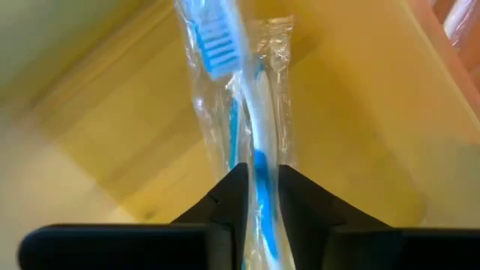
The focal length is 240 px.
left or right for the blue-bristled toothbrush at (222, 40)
left

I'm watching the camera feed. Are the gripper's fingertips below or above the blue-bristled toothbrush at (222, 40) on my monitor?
below

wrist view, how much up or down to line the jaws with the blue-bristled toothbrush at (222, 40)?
5.9 centimetres up

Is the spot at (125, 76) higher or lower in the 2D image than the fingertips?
higher

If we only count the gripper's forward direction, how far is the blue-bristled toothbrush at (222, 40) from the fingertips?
roughly 3.7 centimetres

